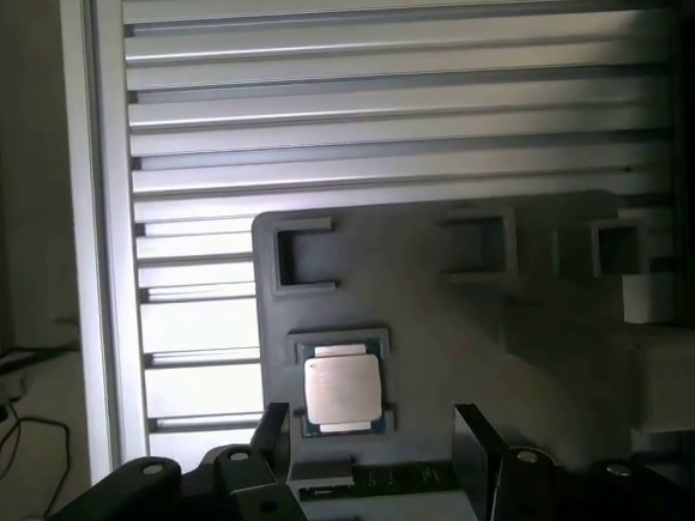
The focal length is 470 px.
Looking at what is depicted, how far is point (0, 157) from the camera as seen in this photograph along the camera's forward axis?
107.5cm

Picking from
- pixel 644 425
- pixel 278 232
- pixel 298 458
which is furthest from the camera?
pixel 298 458

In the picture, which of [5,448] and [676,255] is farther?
[5,448]

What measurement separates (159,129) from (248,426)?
0.184 metres

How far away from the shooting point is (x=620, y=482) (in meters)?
0.091

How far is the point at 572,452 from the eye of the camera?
0.279 meters

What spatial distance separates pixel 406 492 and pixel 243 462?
0.178 metres

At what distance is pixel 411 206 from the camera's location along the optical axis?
276 millimetres

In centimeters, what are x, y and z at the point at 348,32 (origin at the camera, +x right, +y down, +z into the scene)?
(0.0, -13.5, 28.0)

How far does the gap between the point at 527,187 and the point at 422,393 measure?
0.450 ft

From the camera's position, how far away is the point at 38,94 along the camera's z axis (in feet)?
3.542

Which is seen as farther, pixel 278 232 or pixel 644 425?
pixel 278 232

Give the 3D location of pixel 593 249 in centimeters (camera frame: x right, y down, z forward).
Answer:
(12.4, -0.5, 24.0)

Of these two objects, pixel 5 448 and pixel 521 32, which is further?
pixel 5 448

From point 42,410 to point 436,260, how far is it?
3.855 feet

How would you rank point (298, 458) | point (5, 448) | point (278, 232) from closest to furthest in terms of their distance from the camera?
point (278, 232) → point (298, 458) → point (5, 448)

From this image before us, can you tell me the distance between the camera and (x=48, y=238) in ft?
3.517

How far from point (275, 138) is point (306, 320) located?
10.9cm

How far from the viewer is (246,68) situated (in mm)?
279

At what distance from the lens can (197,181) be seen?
0.278 m

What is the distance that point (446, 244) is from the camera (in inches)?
10.85

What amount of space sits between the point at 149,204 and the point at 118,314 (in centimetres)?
6.8

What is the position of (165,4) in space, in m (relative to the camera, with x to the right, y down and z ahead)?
(-0.108, -0.152, 0.278)
